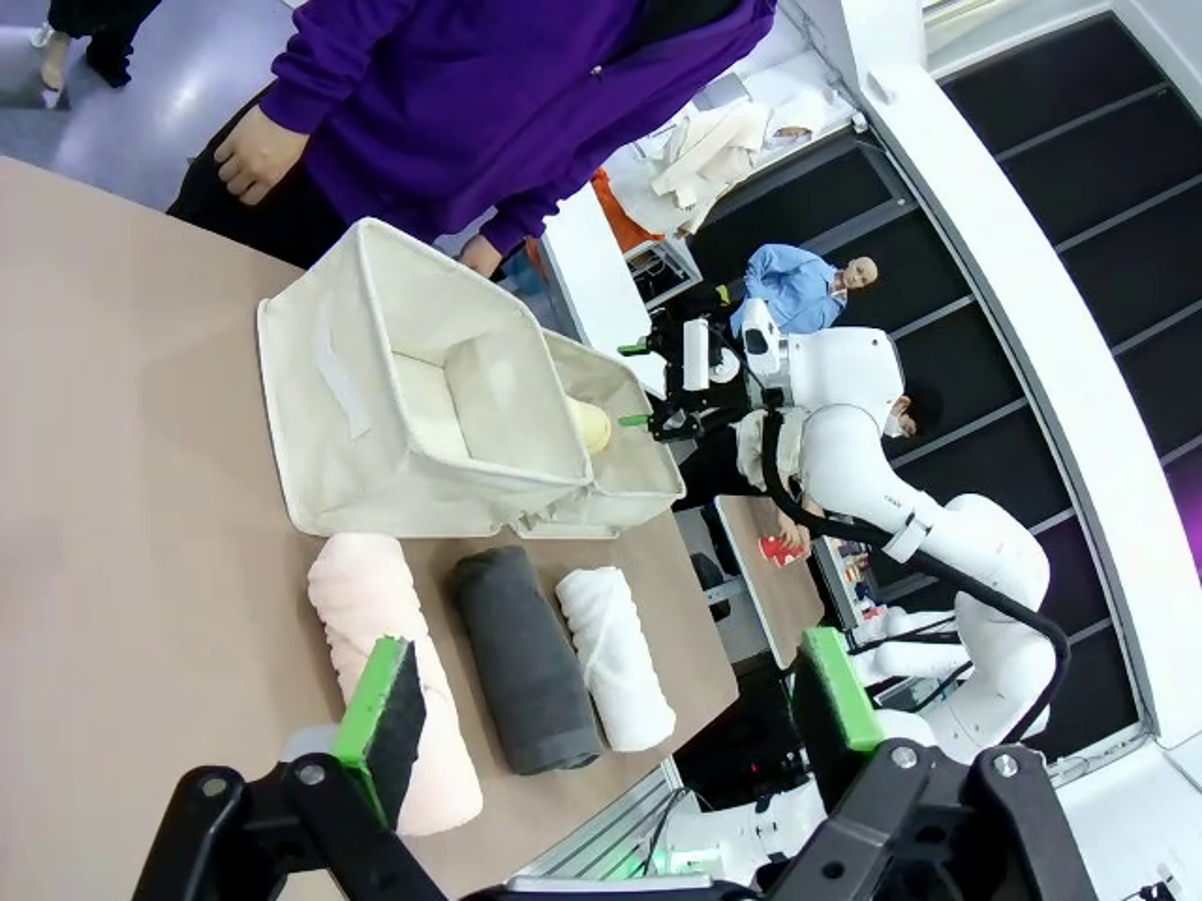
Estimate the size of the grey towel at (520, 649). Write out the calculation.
Actual span ≈ 20.1 cm
Opposite edges: (488, 551), (560, 768)
Span in the image = √((560 - 488)² + (768 - 551)²) = 229 px
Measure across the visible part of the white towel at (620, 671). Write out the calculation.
Actual span ≈ 20.8 cm
Opposite edges: (584, 572), (648, 748)
Span in the image = √((648 - 584)² + (748 - 572)²) = 187 px
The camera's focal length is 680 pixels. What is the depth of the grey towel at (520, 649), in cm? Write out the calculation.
Distance = focal length × actual span / span in the image = 680 × 20.1 / 229 = 59.7 cm
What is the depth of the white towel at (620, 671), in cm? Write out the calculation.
Distance = focal length × actual span / span in the image = 680 × 20.8 / 187 = 75.6 cm
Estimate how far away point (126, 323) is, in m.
0.402
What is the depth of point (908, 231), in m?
4.001
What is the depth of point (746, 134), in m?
2.260
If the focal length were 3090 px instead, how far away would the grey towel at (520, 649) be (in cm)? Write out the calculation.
Distance = focal length × actual span / span in the image = 3090 × 20.1 / 229 = 271.2 cm
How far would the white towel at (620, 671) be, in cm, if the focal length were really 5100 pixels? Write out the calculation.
Distance = focal length × actual span / span in the image = 5100 × 20.8 / 187 = 567.3 cm
